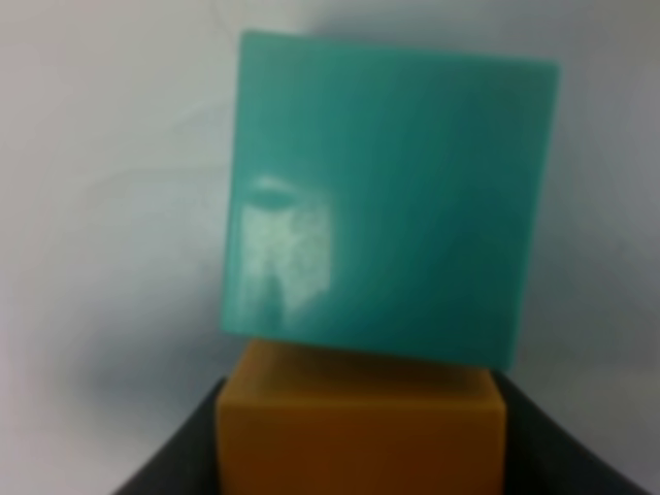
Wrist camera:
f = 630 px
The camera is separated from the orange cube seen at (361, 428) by 9cm.
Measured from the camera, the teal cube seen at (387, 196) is 8cm away.
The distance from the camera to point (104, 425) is 13cm.
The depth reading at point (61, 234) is 13cm.
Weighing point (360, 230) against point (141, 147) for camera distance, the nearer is point (360, 230).
